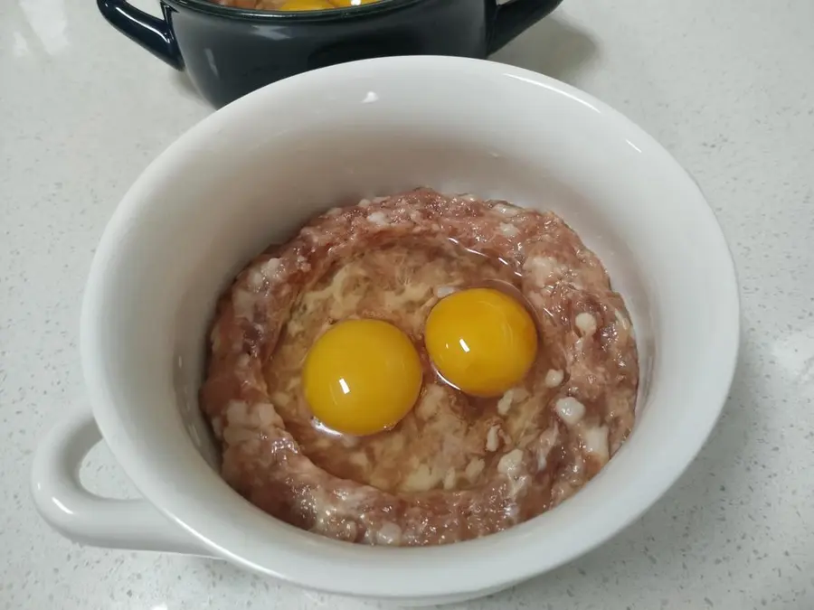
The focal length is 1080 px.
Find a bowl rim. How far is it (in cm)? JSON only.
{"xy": [477, 549], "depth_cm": 23.1}
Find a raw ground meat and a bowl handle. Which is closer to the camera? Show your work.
Raw ground meat: at (443, 427), depth: about 30.8 cm
Bowl handle: at (89, 506), depth: about 24.2 cm
Depths: 24.2 < 30.8
Closer to the camera: bowl handle
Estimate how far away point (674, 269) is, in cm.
26.8
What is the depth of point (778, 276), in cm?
33.6
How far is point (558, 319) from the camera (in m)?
0.31
